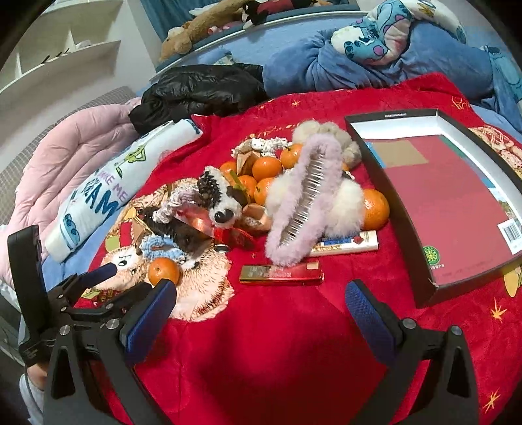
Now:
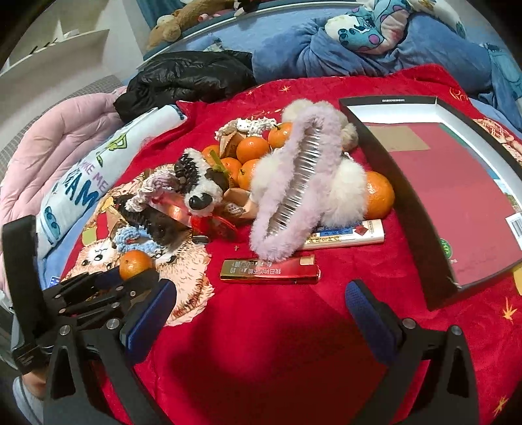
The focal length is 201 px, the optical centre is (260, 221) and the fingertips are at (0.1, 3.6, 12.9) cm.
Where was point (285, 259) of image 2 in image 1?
[294, 264]
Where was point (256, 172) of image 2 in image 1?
[270, 190]
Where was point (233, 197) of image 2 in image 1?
[250, 212]
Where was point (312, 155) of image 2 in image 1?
[317, 177]
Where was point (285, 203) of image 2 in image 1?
[294, 217]
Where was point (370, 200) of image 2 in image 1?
[366, 214]
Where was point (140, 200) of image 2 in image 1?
[167, 213]
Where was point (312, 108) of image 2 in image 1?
[317, 136]
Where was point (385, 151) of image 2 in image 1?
[382, 169]
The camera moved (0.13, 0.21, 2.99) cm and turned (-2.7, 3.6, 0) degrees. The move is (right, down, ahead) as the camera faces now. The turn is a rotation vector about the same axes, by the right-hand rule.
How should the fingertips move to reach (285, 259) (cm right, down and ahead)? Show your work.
Match in image 1: (294, 264)
Lens distortion: small
Without the rotation = (294, 264) rotated by (2.7, -3.6, 0) degrees = (281, 254)
Parallax in y = 254 − 259 = -5 px, too small to triangulate
Depth ≈ 14.1 cm
Right of the camera = (x − centre x) × depth / focal length = (285 − 260) × 14.1 / 201 = 1.8 cm
Down from the camera = (y − centre y) × depth / focal length = (259 − 221) × 14.1 / 201 = 2.7 cm
From the fingertips = (right, down, depth) − fingertips = (1.8, 2.7, 14.1) − (0.1, 3.6, 12.9) = (1.7, -0.9, 1.2) cm
Between the fingers? maybe
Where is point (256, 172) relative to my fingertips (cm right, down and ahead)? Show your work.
Match in image 1: (270, 190)
Lens distortion: small
Without the rotation = (270, 190) rotated by (2.7, -3.6, 0) degrees = (257, 180)
Parallax in y = 180 − 172 = 8 px, too small to triangulate
Depth ≈ 16.7 cm
Right of the camera = (x − centre x) × depth / focal length = (256 − 260) × 16.7 / 201 = -0.3 cm
Down from the camera = (y − centre y) × depth / focal length = (172 − 221) × 16.7 / 201 = -4.1 cm
From the fingertips = (right, down, depth) − fingertips = (-0.3, -4.1, 16.7) − (0.1, 3.6, 12.9) = (-0.4, -7.7, 3.8) cm
Between the fingers? no
